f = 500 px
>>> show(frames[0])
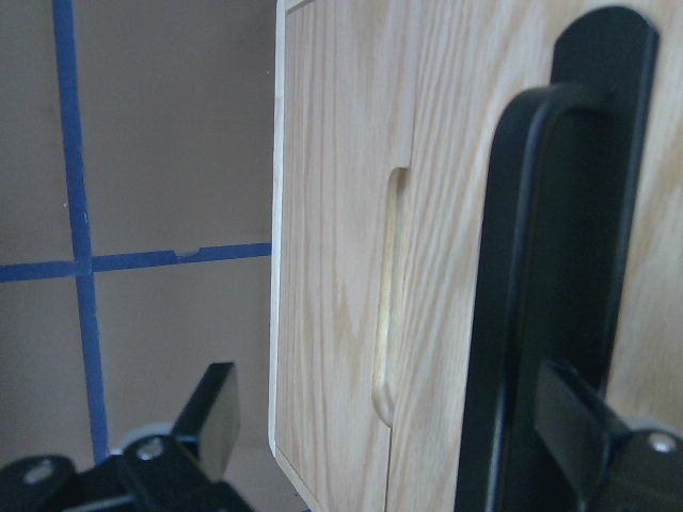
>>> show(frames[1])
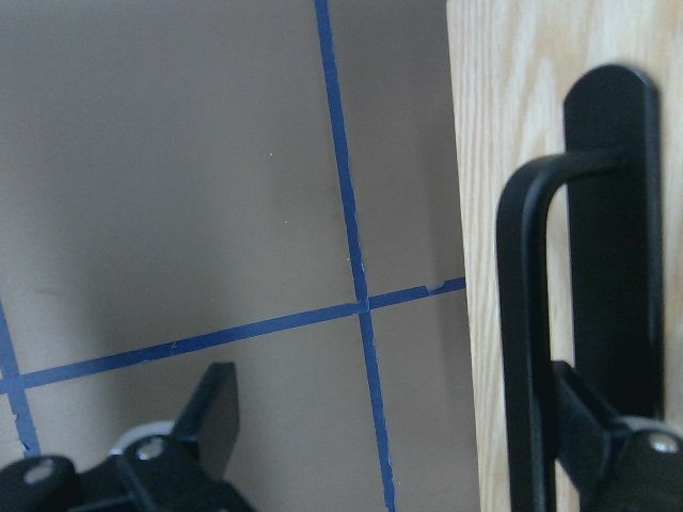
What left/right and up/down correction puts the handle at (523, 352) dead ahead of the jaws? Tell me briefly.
Translate 3.6 cm right and 1.7 cm up.
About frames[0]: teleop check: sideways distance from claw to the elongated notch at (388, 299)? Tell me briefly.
For the elongated notch at (388, 299): 0.5 cm right.
